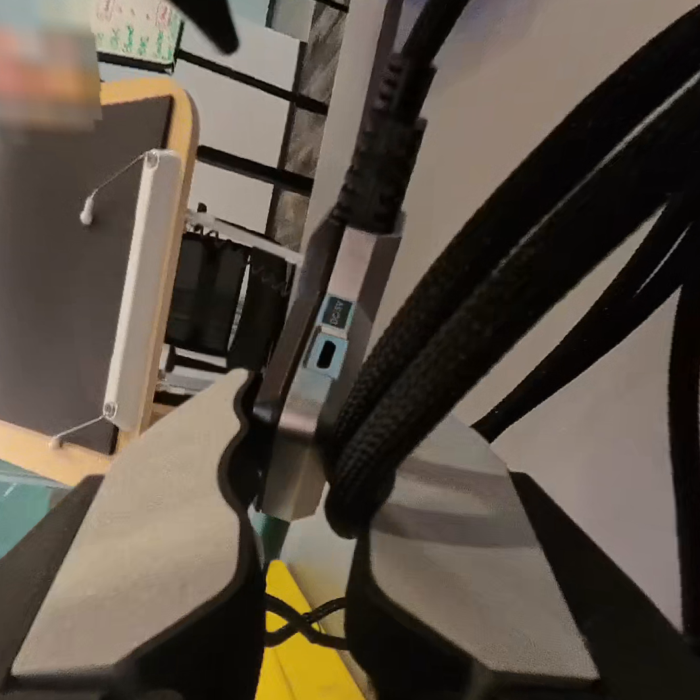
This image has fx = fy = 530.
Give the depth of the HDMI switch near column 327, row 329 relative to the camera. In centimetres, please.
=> The HDMI switch near column 327, row 329 sits 11.1 centimetres from the camera.
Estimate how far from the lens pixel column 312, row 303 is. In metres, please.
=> Pixel column 312, row 303 is at a depth of 0.114 metres.
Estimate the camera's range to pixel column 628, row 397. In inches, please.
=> Relative to the camera, pixel column 628, row 397 sits at a depth of 7.6 inches.
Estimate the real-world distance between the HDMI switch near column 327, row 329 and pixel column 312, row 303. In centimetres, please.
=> The real-world distance between the HDMI switch near column 327, row 329 and pixel column 312, row 303 is approximately 0.7 centimetres.
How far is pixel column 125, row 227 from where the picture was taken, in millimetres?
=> Relative to the camera, pixel column 125, row 227 sits at a depth of 428 millimetres.
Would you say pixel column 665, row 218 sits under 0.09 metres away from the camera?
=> Nope.
